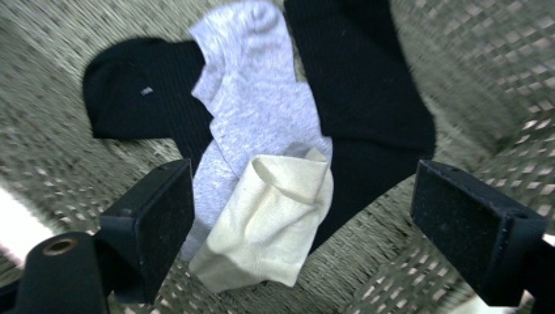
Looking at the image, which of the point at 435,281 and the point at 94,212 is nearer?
the point at 435,281

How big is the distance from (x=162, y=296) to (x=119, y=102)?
13.4cm

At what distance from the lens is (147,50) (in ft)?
0.654

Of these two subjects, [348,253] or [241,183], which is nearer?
[241,183]

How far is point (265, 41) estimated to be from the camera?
198 millimetres

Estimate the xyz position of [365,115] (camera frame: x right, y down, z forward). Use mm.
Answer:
(63, -29, 202)

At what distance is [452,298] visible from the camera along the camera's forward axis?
0.142 metres

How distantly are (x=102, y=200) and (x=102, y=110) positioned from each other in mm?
64

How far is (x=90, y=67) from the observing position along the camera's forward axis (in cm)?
20.3

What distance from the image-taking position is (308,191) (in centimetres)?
17.3

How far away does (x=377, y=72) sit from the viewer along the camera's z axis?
0.204m

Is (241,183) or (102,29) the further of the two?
(102,29)

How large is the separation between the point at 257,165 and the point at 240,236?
4.6 centimetres

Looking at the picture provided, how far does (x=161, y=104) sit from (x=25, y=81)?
4.42 inches

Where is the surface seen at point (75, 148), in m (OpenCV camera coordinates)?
(-0.155, -0.006, 0.217)

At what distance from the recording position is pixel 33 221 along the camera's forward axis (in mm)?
147

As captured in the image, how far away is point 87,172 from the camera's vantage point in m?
0.217

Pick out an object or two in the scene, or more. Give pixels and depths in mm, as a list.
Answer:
- cream sock (268,221): 172 mm
